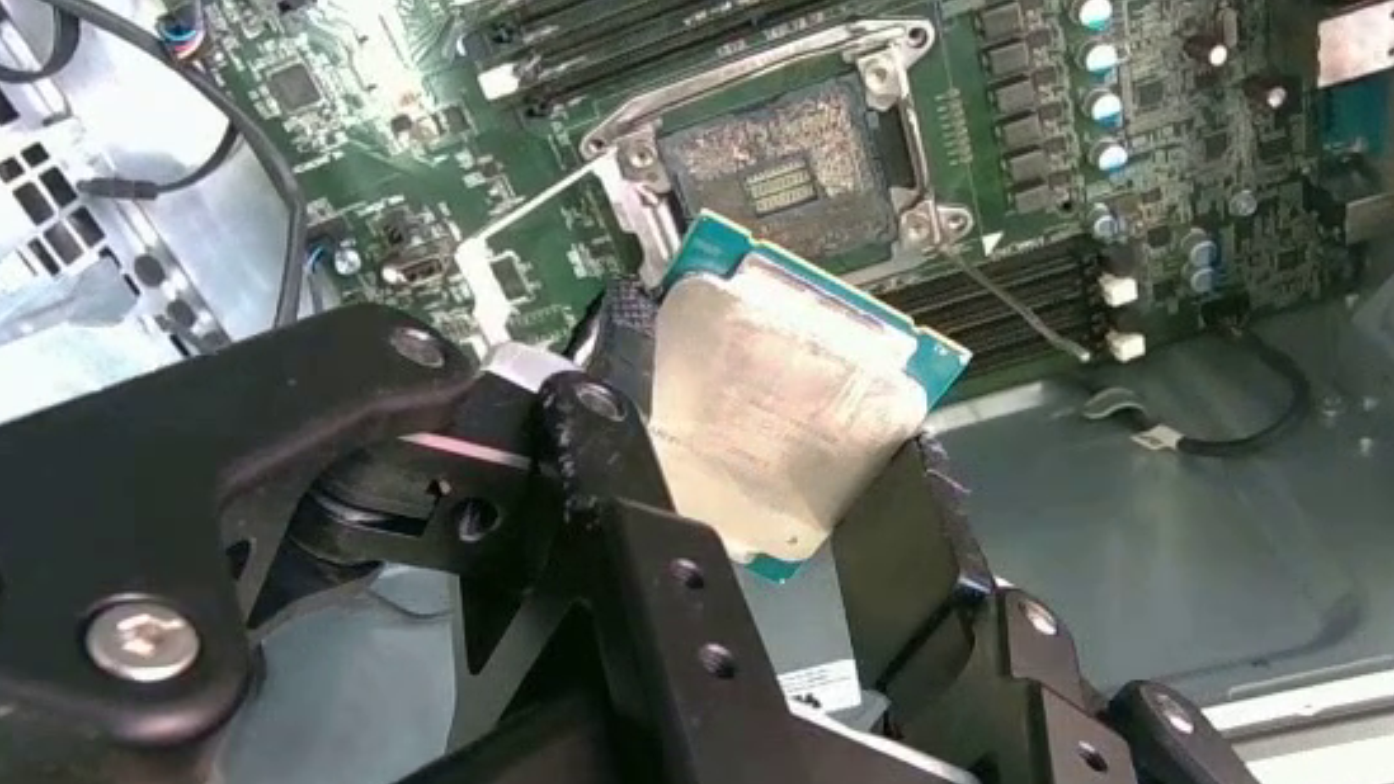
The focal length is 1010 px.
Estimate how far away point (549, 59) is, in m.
0.27
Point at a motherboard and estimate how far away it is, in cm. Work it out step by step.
Pixel: (1077, 95)
Edges: (270, 126), (1385, 126)
Size in the image = 1385 - 270 = 1115 px
True size ≈ 31.1 cm
Distance = focal length * true size / size in the image = 1010 * 31.1 / 1115 = 28.2 cm
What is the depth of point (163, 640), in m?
0.06
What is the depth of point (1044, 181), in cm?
29.1
